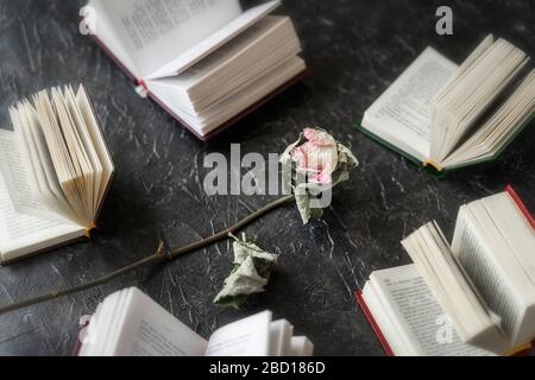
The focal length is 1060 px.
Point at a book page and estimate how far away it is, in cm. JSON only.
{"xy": [420, 314], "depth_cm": 67.3}
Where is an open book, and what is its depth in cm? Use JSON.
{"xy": [175, 337], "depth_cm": 66.3}
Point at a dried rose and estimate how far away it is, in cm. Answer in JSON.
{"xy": [315, 169], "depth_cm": 70.7}
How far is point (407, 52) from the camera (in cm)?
83.4
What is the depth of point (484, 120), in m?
0.742
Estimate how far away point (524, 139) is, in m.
0.777
